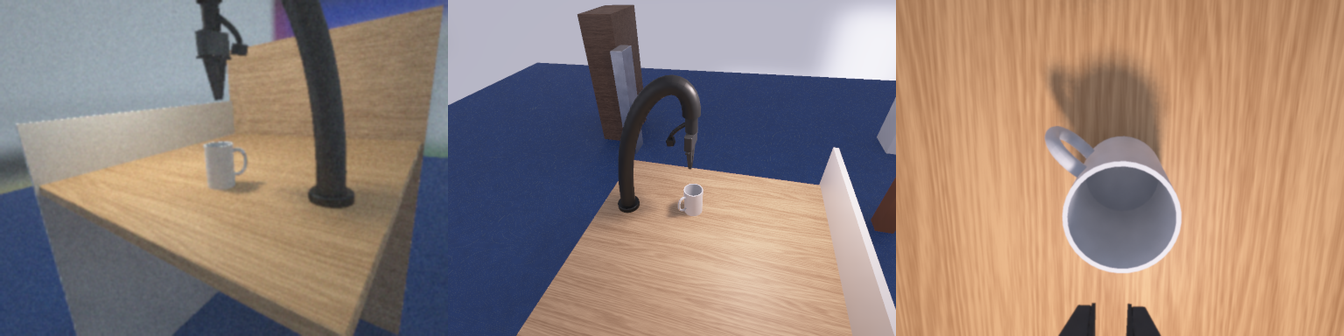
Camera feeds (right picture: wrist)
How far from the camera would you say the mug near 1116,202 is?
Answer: Approx. 31.5 cm
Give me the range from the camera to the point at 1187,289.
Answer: Approx. 33.9 cm
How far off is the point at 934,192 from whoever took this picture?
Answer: Approx. 31.8 cm
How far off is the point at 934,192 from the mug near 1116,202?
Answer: Approx. 17.4 cm
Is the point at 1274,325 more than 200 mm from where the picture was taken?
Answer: Yes
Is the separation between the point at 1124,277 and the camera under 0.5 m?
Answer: Yes
